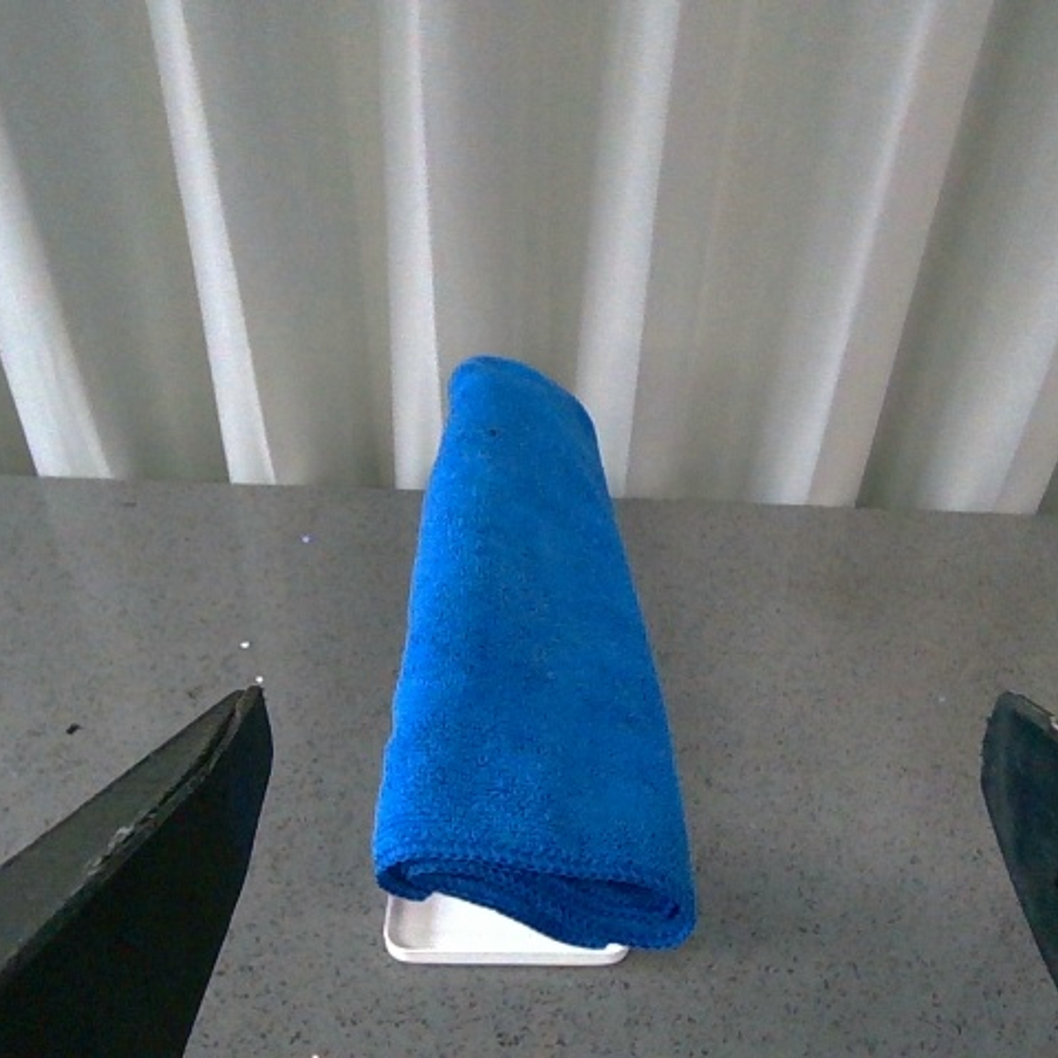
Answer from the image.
<question>Which one is closer up, the towel or the desktop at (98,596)?</question>
<answer>That would be the towel.</answer>
<question>I'm curious how long the towel is.</question>
<answer>Best guess, 30.7 centimeters.</answer>
<question>How far away does the white tray sit from the point where this was shot?</question>
<answer>Estimated at 37.6 centimeters.</answer>
